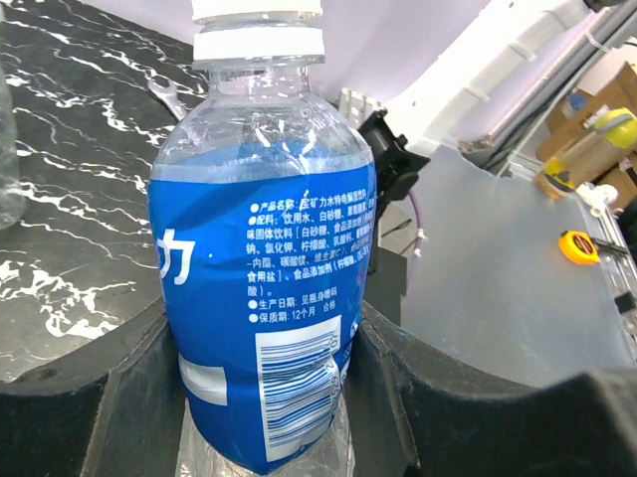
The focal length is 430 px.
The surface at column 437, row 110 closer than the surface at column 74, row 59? yes
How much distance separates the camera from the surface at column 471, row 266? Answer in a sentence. Measured from the camera, the surface at column 471, row 266 is 65.6 centimetres away.
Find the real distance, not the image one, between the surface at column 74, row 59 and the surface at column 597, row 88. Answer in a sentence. Taking depth into account, the surface at column 74, row 59 and the surface at column 597, row 88 are 267.6 centimetres apart.
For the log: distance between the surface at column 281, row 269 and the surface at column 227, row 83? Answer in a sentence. The surface at column 227, row 83 lies at a distance from the surface at column 281, row 269 of about 4.5 centimetres.
